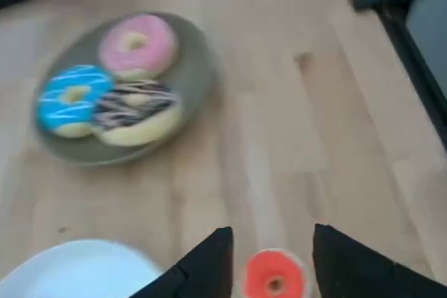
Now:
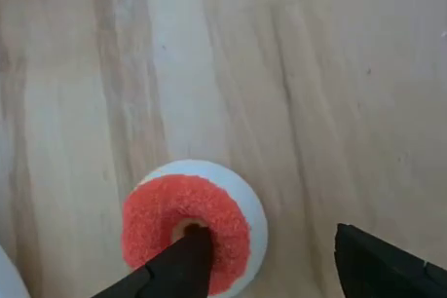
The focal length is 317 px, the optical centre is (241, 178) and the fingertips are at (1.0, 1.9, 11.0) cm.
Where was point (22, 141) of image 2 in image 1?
[180, 234]
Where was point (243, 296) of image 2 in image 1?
out of view
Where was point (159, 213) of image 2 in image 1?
[260, 272]
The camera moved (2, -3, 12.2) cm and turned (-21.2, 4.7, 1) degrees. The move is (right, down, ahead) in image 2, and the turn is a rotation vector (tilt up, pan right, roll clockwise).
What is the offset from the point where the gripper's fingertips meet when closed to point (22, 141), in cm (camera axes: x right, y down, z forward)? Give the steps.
Match in image 1: (180, 234)
Lens distortion: small
Without the rotation = (180, 234) rotated by (21.2, -4.7, -1) degrees = (152, 117)
Shift in x = 152 - 22 = 130 px
Pixels from centre = 152 - 241 = -89 px
Depth = (focal length * move right - pixels from centre * move ahead) / shift = (317 * 2 - (-89) * 12.2) / 130 = (634 - (-1085.8)) / 130 = 1719.8 / 130 = 13.2 cm
Right of the camera = (x - centre x) * depth / focal length = (22 - 241) * 13.2 / 317 = -9.1 cm
Down from the camera = (y - centre y) * depth / focal length = (141 - 178) * 13.2 / 317 = -1.5 cm
Offset = (right, down, depth) - fingertips = (-9.1, -1.5, 13.2) - (1.0, 1.9, 11.0) = (-10.1, -3.4, 2.2) cm
Between the fingers? no
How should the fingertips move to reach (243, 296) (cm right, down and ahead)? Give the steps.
Match in image 1: out of view, so can't triangulate
Depth ~ 11.2 cm
Right of the camera = (x - centre x) * depth / focal length = (243 - 241) * 11.2 / 317 = 0.1 cm
Down from the camera = (y - centre y) * depth / focal length = (296 - 178) * 11.2 / 317 = 4.2 cm
Offset = (right, down, depth) - fingertips = (0.1, 4.2, 11.2) - (1.0, 1.9, 11.0) = (-0.9, 2.3, 0.2) cm
Between the fingers? no
